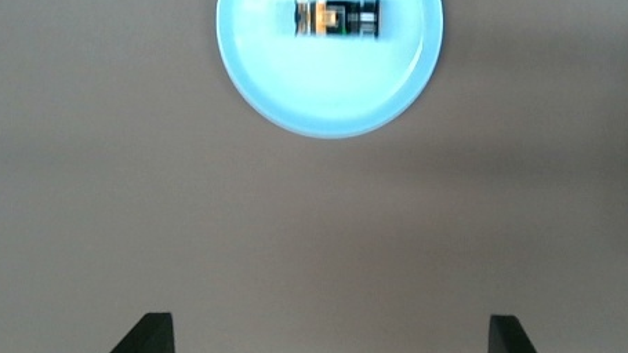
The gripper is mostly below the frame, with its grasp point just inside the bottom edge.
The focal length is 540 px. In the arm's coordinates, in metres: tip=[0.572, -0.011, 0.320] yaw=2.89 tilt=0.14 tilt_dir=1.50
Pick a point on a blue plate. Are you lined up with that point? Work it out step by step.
Blue plate: pixel (330, 87)
Going straight down, the gripper lands at: (343, 135)
Error right in the picture ≈ -0.010 m
Error up in the picture ≈ 0.041 m
Picture right, in the arm's axes = (cos(yaw), sin(yaw)) = (cos(2.89), sin(2.89)) = (-0.969, 0.249)
Picture up, in the arm's axes = (-sin(yaw), cos(yaw)) = (-0.249, -0.969)
Move = error right × picture right + error up × picture up = -0.010 × (-0.969, 0.249) + 0.041 × (-0.249, -0.969) = (-0.001, -0.042) m
Goal = tip + move = (0.572, -0.011) + (-0.001, -0.042) = (0.571, -0.053) m
Distance to move = √((-0.001)² + (-0.042)²) = 0.042 m
Lined up (within 0.02 m)? 0.042 ≥ 0.02, so no
